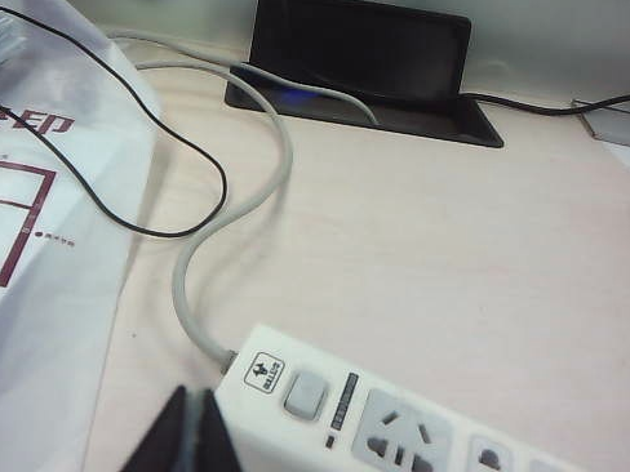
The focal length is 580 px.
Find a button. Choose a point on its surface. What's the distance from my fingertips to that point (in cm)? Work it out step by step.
Where the fingertips would meet: pixel (193, 398), depth ≈ 9.5 cm
Button: pixel (305, 400), depth ≈ 23.2 cm
Forward = object depth − fingertip depth = 23.2 − 9.5 = 13.7 cm
Right of the fingertips ≈ 3.1 cm
Down from the fingertips ≈ 5.5 cm
Total distance = √(forward² + right² + down²) = √(13.7² + 3.1² + 5.5²) = 15.1 cm
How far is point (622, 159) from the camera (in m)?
0.558
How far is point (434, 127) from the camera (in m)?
0.561
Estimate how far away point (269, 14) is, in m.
0.611
